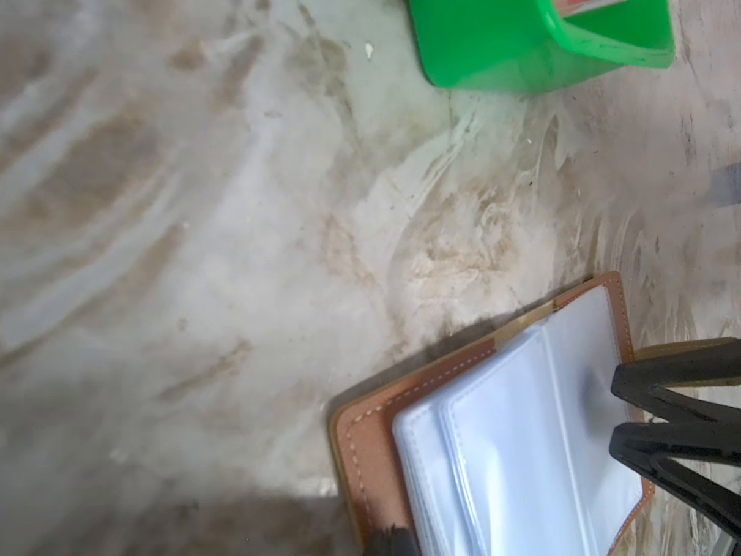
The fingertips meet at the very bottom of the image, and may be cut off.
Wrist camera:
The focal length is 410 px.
Prompt: Looking at the gripper, is the green tray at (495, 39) off to its left or its right? Tell me briefly.
Response: Pretty sure it's right.

